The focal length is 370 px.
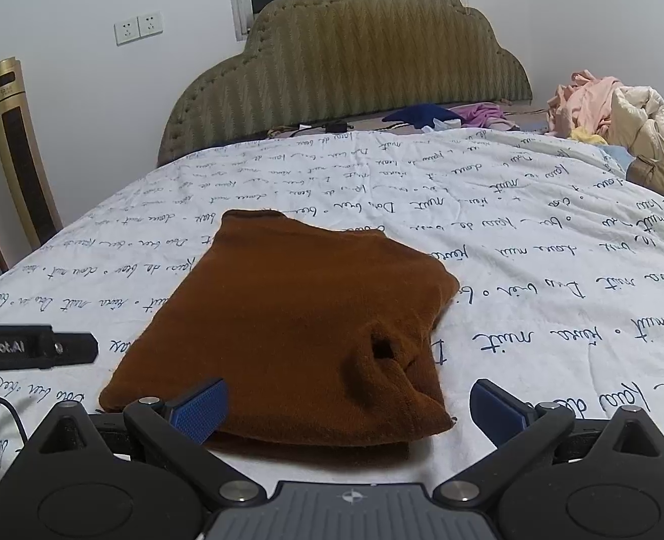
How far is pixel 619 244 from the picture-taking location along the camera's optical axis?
32.1 centimetres

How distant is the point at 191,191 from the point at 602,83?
1211 mm

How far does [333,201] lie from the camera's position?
19.79 inches

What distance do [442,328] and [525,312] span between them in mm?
70

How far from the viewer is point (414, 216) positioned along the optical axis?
0.441 meters

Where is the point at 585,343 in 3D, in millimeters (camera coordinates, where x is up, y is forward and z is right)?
(-51, 222, 182)

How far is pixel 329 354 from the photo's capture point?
0.213 metres

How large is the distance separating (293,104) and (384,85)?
445mm

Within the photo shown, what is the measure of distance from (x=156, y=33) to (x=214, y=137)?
477mm

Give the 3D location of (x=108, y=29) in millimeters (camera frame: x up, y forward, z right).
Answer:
(862, 953, -798)

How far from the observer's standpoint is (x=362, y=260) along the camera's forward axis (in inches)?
12.33

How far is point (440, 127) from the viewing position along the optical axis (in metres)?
1.055

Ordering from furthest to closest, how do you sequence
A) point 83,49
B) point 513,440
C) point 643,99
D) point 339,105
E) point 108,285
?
point 339,105 > point 83,49 > point 643,99 > point 108,285 > point 513,440

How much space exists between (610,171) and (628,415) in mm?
630

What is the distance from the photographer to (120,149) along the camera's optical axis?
45.41 inches

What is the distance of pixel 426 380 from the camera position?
0.183 m

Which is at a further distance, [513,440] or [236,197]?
[236,197]

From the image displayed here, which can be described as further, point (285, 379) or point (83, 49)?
point (83, 49)

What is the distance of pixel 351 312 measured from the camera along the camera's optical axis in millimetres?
233

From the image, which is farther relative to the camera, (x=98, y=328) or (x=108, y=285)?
(x=108, y=285)

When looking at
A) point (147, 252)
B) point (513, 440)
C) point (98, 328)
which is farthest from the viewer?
point (147, 252)

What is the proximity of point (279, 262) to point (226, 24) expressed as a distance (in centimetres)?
128.9

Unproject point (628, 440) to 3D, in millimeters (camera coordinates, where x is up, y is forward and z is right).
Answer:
(-41, 63, 72)
